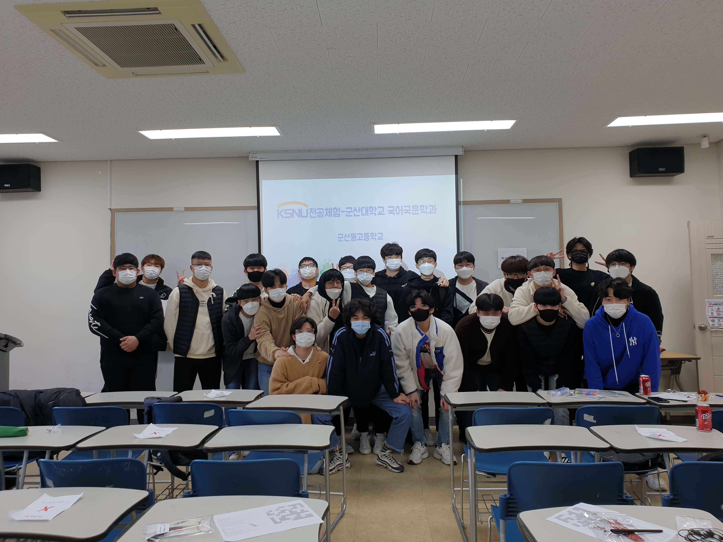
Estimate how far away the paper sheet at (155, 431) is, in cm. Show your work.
Endpoints: (134, 433), (173, 430)
Physical size ≈ 20.8 cm
Size in the image = √((173 - 134)² + (433 - 430)²) = 39 px
Focal length ≈ 540 px
Depth = focal length · physical size / size in the image = 540 · 20.8 / 39 = 288.0 cm
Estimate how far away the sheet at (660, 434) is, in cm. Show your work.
Endpoints: (637, 432), (686, 439)
Physical size ≈ 23.6 cm
Size in the image = √((686 - 637)² + (439 - 432)²) = 49 px
Depth = focal length · physical size / size in the image = 540 · 23.6 / 49 = 260.1 cm
